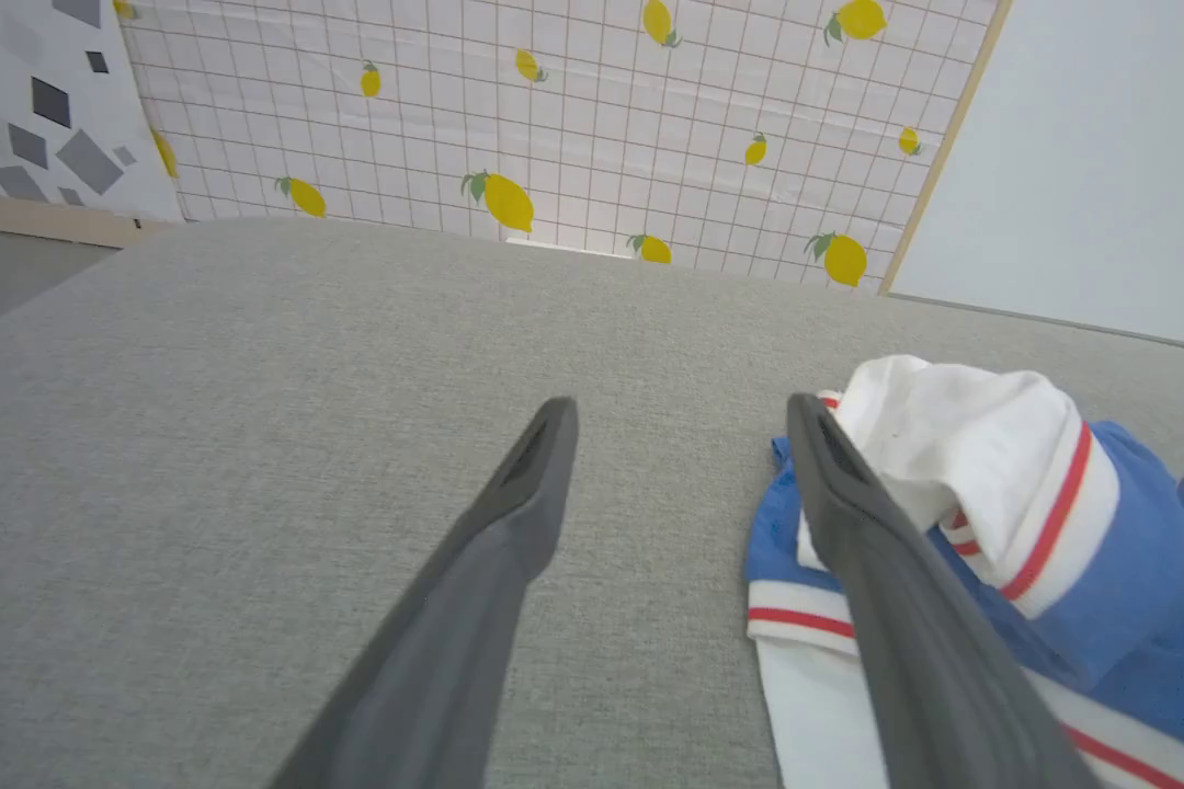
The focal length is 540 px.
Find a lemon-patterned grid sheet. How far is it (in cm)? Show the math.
Position in the image: (683, 133)
Edges: (170, 146), (938, 146)
Apparent span = 938 - 170 = 768 px
Physical span ~ 123.7 cm
Depth = focal length * physical span / apparent span = 540 * 123.7 / 768 = 87.0 cm
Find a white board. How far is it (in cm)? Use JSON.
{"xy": [1146, 209], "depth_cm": 107.0}
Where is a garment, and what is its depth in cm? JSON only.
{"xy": [1102, 555], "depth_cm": 14.7}
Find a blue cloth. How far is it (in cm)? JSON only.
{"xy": [1156, 642], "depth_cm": 16.1}
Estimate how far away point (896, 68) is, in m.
0.778
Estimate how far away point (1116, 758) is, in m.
0.158
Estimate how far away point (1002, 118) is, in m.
0.979
